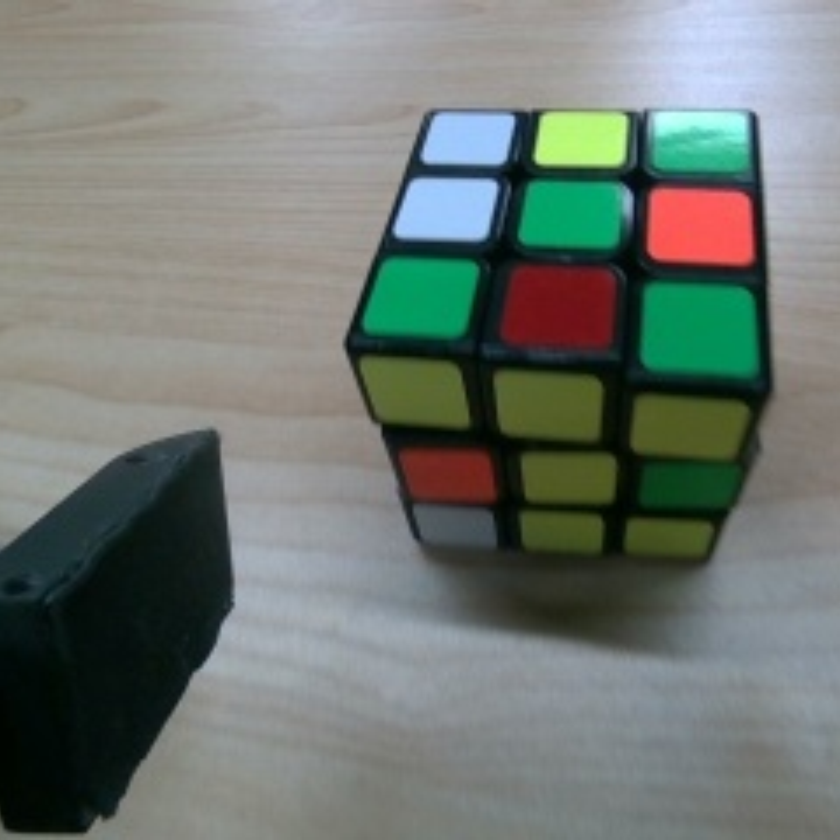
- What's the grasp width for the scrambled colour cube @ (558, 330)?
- Approximately 5.8 cm
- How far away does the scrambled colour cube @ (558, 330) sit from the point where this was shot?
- Approximately 10.5 cm
